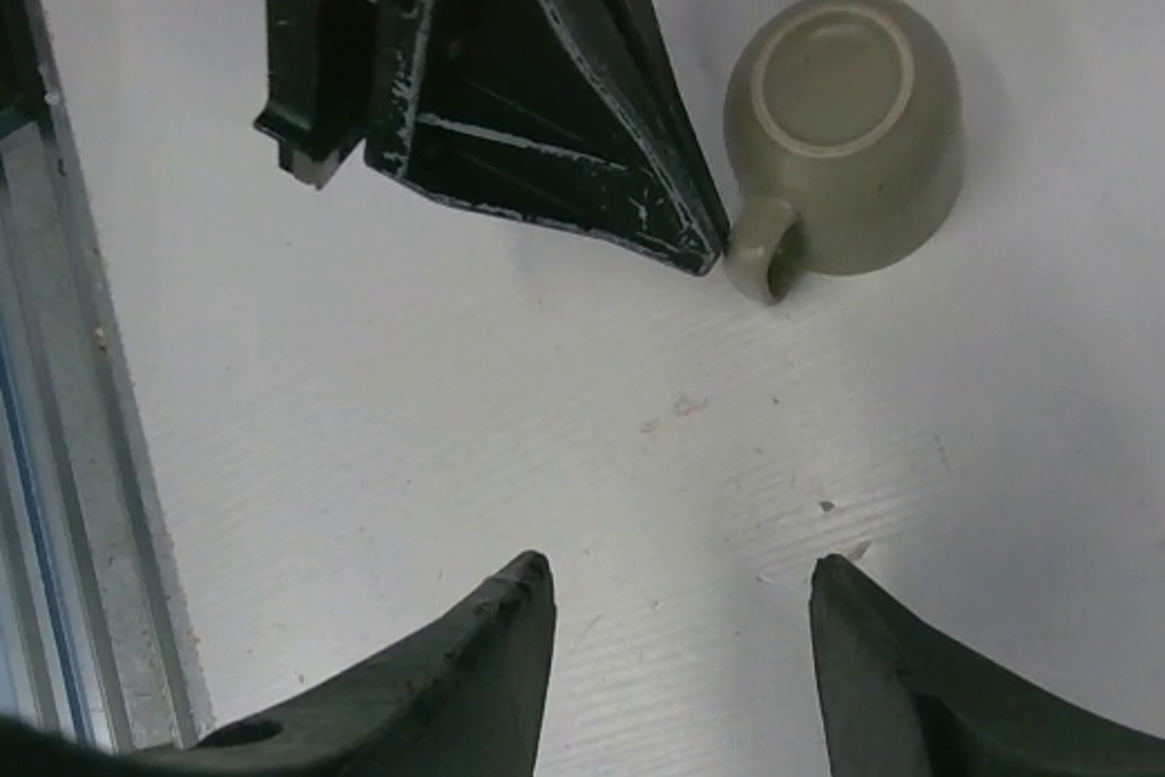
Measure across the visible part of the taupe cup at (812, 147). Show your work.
Real span ≈ 6.2 cm
Edge pixels: (728, 147), (963, 147)
Apparent span = 963 - 728 = 235 px
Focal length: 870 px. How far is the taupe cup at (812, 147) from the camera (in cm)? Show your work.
Distance = focal length * real span / apparent span = 870 * 6.2 / 235 = 23.0 cm
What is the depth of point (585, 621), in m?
0.274
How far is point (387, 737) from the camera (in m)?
0.072
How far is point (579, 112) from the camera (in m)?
0.194
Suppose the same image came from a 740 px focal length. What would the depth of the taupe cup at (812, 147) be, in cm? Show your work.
Distance = focal length * real span / apparent span = 740 * 6.2 / 235 = 19.5 cm
